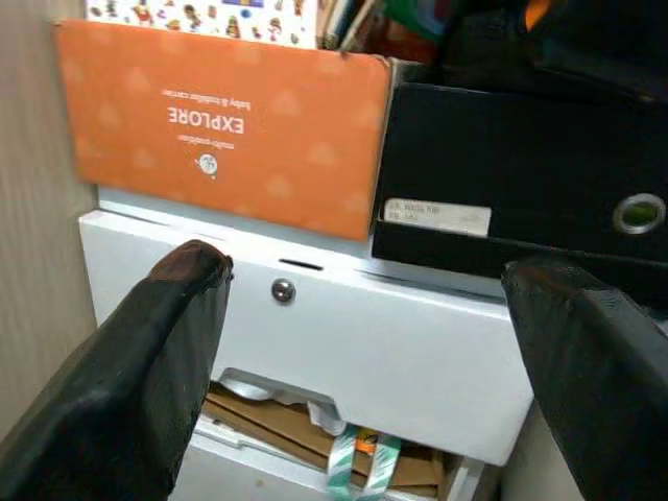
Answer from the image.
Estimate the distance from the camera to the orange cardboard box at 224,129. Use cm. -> 33.1 cm
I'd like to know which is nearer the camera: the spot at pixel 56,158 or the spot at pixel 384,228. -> The spot at pixel 384,228
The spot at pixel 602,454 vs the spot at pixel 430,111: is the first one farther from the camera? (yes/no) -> No
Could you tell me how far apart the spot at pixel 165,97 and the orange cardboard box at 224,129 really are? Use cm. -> 5.6 cm
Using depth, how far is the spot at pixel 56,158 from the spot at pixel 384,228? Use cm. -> 30.2 cm
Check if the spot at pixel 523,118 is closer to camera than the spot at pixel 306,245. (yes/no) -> Yes
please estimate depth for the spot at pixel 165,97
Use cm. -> 33.6 cm
